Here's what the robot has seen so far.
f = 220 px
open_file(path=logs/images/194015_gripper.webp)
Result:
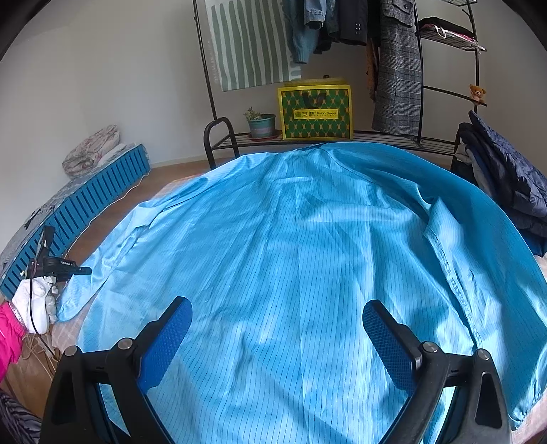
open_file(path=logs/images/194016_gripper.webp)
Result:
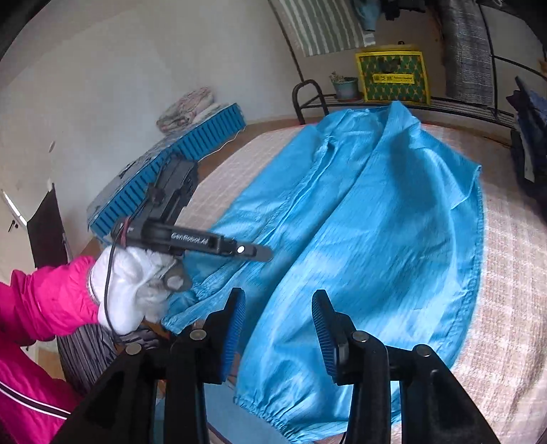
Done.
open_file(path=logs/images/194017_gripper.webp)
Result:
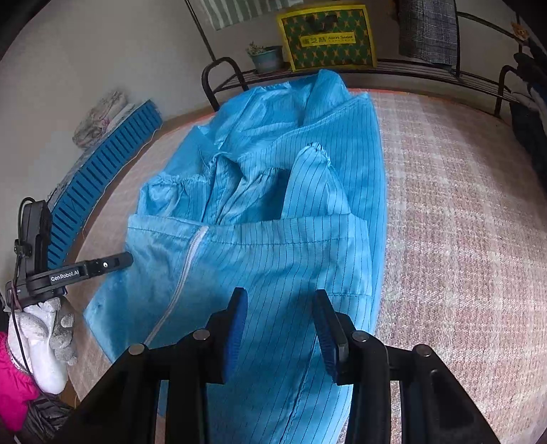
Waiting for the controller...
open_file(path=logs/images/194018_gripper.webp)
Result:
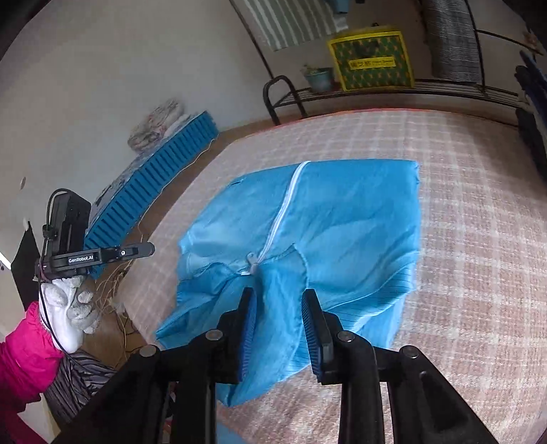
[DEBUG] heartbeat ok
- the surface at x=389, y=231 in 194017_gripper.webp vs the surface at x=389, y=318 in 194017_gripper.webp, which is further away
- the surface at x=389, y=231 in 194017_gripper.webp
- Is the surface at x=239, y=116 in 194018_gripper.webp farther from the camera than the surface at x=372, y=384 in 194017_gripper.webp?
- yes
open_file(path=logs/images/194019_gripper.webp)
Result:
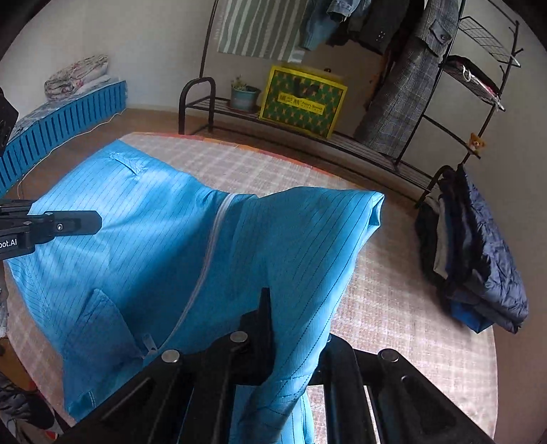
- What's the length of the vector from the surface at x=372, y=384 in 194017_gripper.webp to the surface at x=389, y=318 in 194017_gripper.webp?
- 92 millimetres
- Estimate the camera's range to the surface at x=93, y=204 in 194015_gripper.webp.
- 1276 millimetres
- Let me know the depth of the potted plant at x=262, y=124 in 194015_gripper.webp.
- 1036 millimetres
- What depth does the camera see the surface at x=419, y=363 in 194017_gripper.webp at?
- 50 millimetres
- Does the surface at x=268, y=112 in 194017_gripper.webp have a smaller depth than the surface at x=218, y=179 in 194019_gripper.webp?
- yes
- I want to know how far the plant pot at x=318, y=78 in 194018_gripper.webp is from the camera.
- 875 millimetres
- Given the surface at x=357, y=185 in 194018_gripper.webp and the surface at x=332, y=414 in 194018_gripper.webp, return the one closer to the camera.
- the surface at x=332, y=414 in 194018_gripper.webp
